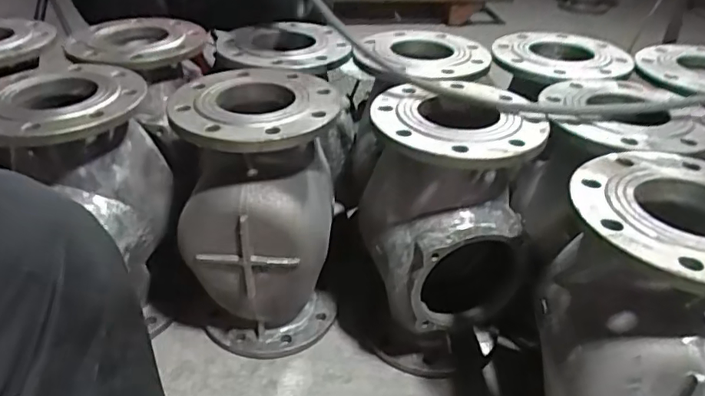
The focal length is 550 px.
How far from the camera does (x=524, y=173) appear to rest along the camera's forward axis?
2.749ft

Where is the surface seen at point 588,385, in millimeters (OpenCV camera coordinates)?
(223, 177, 522)

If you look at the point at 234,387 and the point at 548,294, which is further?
the point at 234,387

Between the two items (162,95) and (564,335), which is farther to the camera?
(162,95)

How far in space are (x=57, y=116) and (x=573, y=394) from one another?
2.089ft

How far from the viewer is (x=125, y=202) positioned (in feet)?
2.396

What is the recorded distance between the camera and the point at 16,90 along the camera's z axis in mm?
705

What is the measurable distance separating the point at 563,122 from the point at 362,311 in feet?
1.464

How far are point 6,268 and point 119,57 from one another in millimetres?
608

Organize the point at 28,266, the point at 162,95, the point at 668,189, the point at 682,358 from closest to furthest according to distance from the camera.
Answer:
the point at 28,266, the point at 682,358, the point at 668,189, the point at 162,95

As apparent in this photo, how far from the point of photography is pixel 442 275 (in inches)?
32.11

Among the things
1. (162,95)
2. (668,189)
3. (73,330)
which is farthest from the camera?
(162,95)

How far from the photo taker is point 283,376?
78.7cm

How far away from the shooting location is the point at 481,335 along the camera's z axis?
0.838 metres

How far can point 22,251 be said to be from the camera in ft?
0.955

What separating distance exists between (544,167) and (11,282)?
67.9 cm

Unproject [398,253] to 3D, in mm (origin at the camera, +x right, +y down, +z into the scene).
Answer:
(58, 69, 684)

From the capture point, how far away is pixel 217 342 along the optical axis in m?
0.834

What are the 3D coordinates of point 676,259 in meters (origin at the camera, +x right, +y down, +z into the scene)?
(0.268, 0.051, 0.457)

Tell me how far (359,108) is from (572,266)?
0.670m

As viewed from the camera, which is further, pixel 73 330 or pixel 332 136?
pixel 332 136

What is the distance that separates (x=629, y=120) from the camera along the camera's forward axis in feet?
2.182
